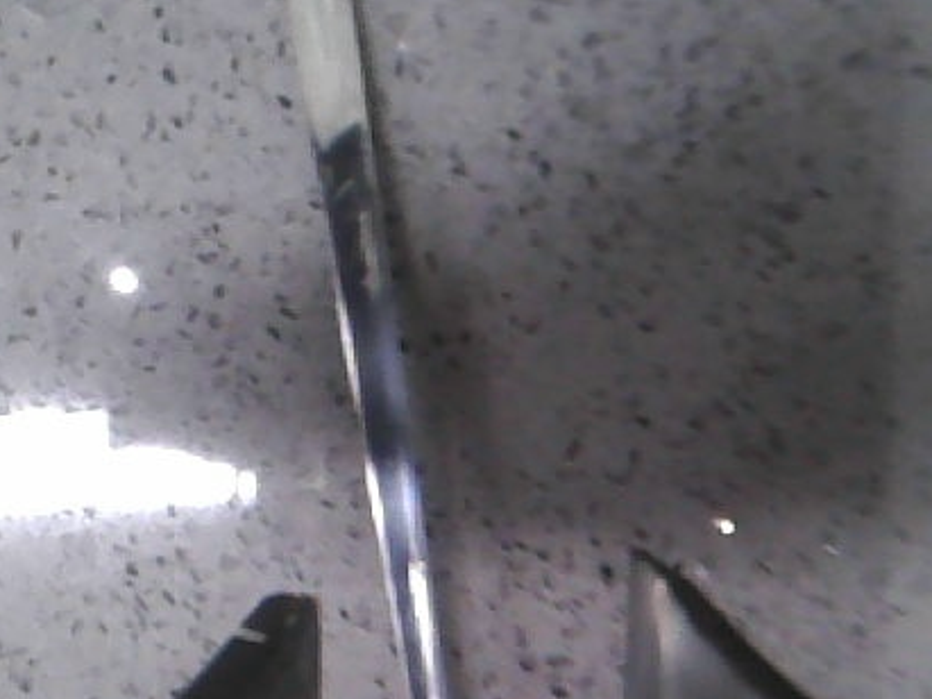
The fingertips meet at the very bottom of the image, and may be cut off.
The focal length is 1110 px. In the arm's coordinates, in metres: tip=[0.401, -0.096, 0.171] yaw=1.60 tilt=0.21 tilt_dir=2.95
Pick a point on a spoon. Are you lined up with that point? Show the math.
Spoon: at (320, 7)
Spot straight below the gripper: (465, 517)
Gap right in the image ~ -0.019 m
Gap up in the image ~ 0.076 m
Image right, in the arm's axes = (cos(yaw), sin(yaw)) = (cos(1.60), sin(1.60)) = (-0.029, 1.000)
Image up, in the arm's axes = (-sin(yaw), cos(yaw)) = (-1.000, -0.029)
Move = gap right * image right + gap up * image up = -0.019 * (-0.029, 1.000) + 0.076 * (-1.000, -0.029) = (-0.075, -0.021) m
Target = tip + move = (0.401, -0.096) + (-0.075, -0.021) = (0.326, -0.117) m
Distance to move = sqrt((-0.075)**2 + (-0.021)**2) = 0.078 m
Lined up (within 0.02 m)? 0.078 >= 0.02, so no
